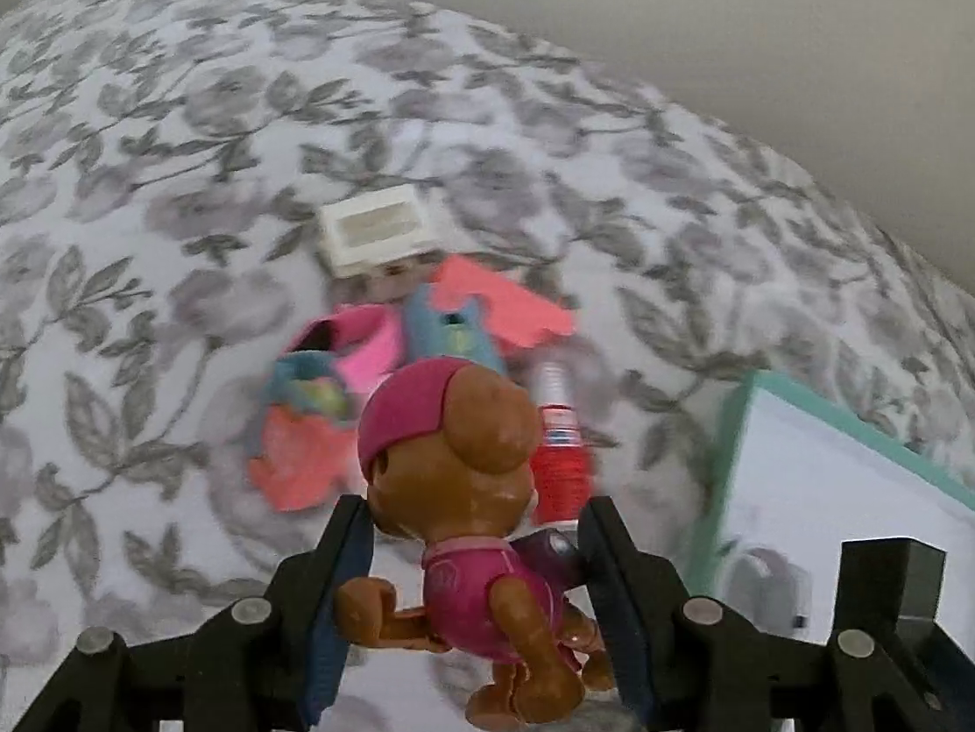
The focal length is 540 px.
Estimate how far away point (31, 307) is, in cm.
23.1
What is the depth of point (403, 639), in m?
0.090
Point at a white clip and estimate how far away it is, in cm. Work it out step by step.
Position in the image: (377, 227)
Edge pixels: (321, 247), (428, 212)
Span in the image = sqrt((428 - 321)^2 + (247 - 212)^2) = 113 px
Physical span: about 5.5 cm
Depth = focal length * physical span / span in the image = 540 * 5.5 / 113 = 26.3 cm
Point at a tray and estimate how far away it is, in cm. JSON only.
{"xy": [868, 446], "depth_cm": 24.7}
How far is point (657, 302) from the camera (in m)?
0.286
